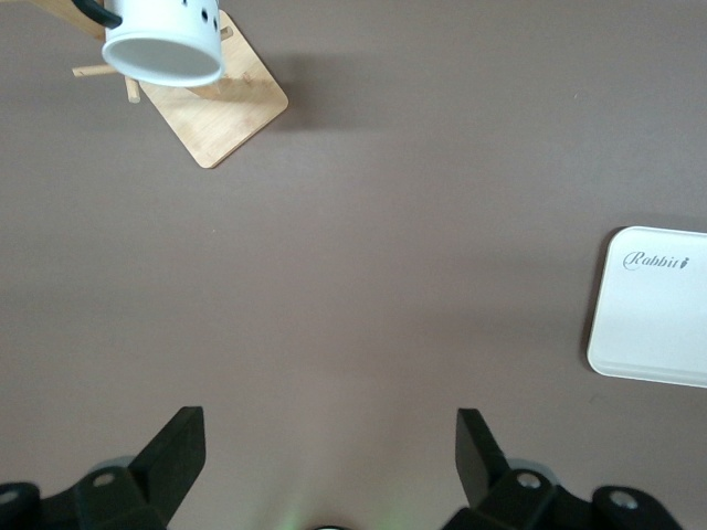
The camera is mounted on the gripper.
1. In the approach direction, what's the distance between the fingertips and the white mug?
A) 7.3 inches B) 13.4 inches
A
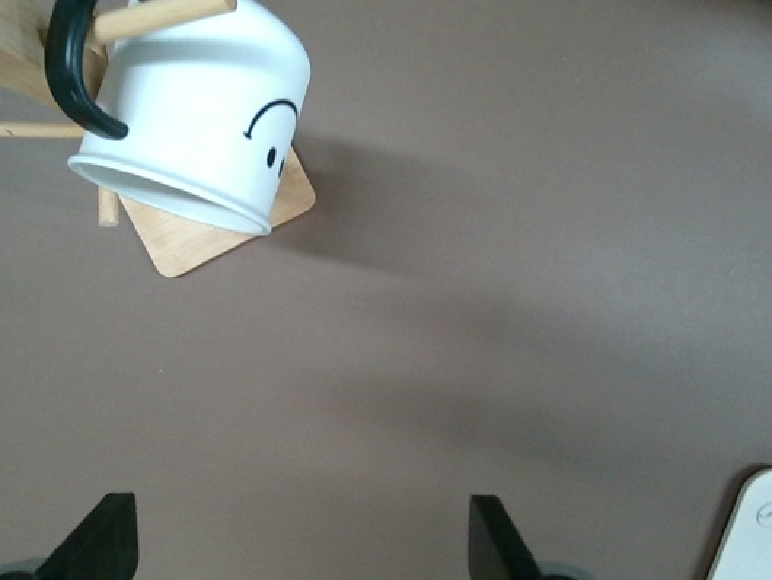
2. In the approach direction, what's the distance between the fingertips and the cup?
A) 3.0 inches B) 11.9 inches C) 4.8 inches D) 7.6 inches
A
